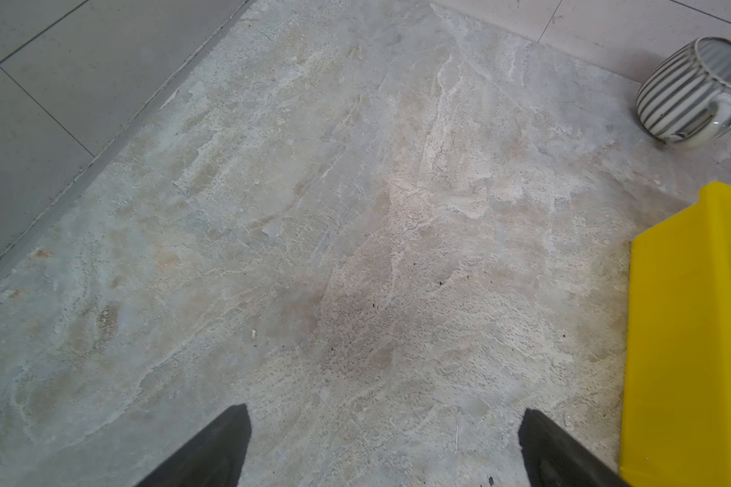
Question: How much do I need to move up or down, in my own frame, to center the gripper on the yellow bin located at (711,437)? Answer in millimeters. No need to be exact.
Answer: down by 69 mm

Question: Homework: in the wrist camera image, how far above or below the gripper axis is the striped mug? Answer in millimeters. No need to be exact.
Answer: up by 87 mm

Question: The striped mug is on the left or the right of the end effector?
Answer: right

